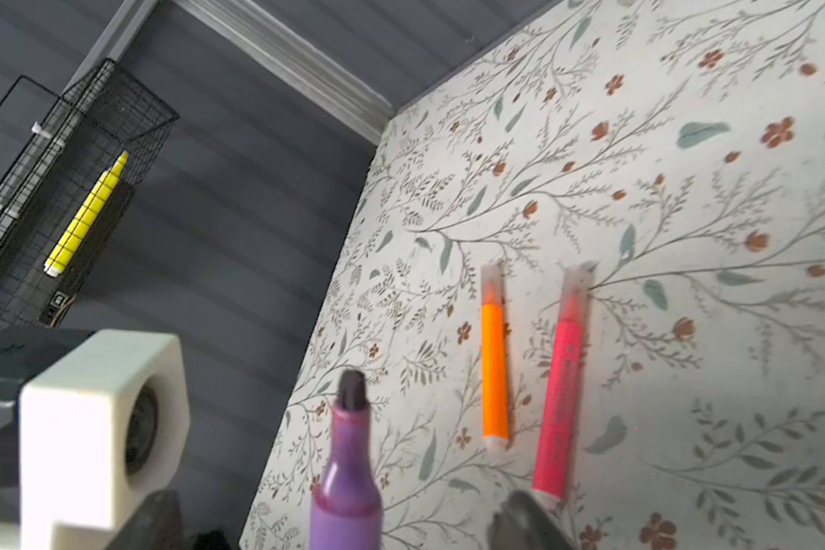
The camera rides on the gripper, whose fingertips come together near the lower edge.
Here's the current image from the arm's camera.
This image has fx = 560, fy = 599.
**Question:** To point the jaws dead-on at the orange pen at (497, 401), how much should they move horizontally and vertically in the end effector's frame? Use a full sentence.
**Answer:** In the tool frame, pointing the fingers straight at the orange pen at (497, 401) calls for a shift of 0.106 m to the right and 0.181 m down.

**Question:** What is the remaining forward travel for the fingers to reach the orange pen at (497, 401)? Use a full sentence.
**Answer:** In the pointing direction, the distance still to close between the jaws and the orange pen at (497, 401) is 0.205 m.

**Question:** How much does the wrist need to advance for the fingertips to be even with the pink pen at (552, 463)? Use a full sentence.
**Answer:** Ignoring sideways offset, the pink pen at (552, 463) is ahead of the fingertips along the gripper's axis by 0.148 m.

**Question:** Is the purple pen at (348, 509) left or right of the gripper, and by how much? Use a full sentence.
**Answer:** Measured sideways from the fingers, the position of the purple pen at (348, 509) is 0.003 m to the right.

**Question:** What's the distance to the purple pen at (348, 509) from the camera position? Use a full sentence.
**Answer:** The purple pen at (348, 509) has a depth from the camera of 0.109 m.

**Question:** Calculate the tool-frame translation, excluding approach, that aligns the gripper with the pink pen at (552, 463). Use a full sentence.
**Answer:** The alignment correction needed for the pink pen at (552, 463) in the tool frame is 0.119 m to the right and 0.166 m down.

